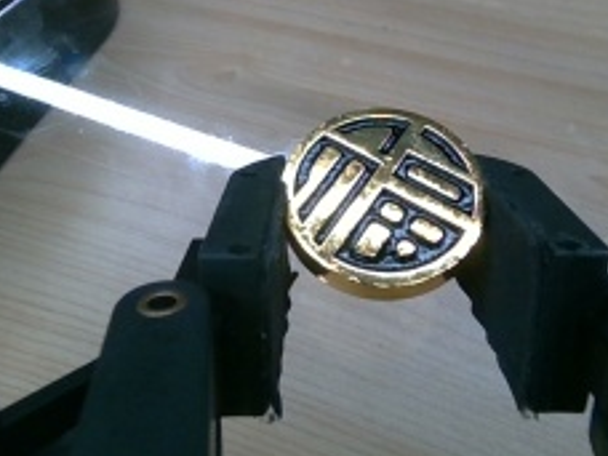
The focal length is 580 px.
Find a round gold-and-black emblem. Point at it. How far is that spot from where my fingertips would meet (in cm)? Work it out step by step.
Where the fingertips would meet: pixel (373, 193), depth ~ 11.2 cm
Round gold-and-black emblem: pixel (380, 177), depth ~ 9.4 cm
Forward = object depth - fingertip depth = 9.4 - 11.2 = -1.8 cm
Right of the fingertips ~ 0.0 cm
Down from the fingertips ~ -0.4 cm
Total distance = sqrt(forward**2 + right**2 + down**2) = sqrt((-1.8)**2 + 0.0**2 + (-0.4)**2) = 1.8 cm
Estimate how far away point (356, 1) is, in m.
0.287
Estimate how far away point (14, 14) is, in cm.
22.3
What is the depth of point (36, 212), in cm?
22.0
